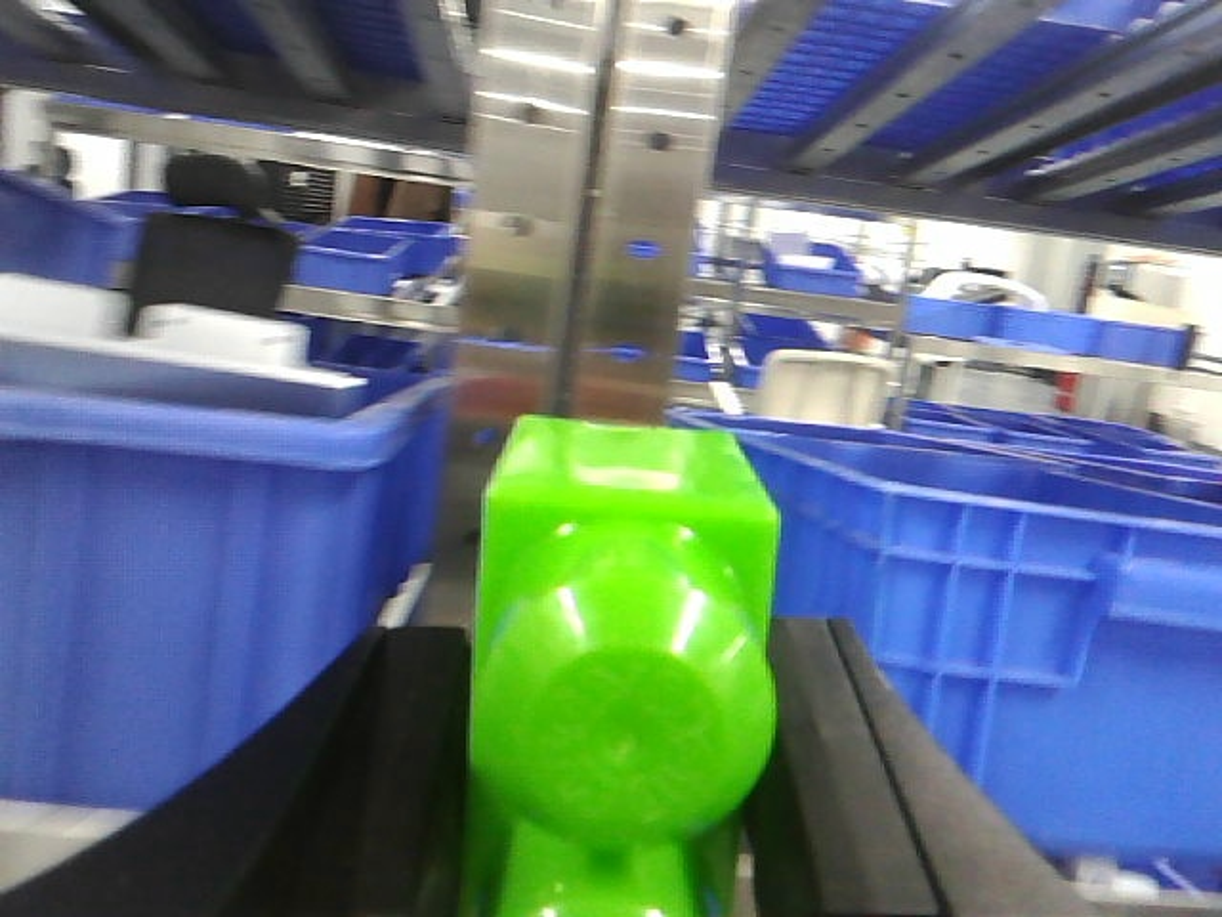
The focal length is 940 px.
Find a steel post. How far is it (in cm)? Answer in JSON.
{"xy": [594, 213], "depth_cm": 41.1}
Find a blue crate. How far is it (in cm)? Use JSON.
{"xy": [993, 575], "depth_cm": 40.7}
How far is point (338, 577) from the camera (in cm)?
38.4
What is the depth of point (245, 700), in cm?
37.1
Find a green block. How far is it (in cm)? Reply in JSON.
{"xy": [629, 554], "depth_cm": 8.7}
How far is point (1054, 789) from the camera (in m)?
0.421
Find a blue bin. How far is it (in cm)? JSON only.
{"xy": [212, 554], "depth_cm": 35.9}
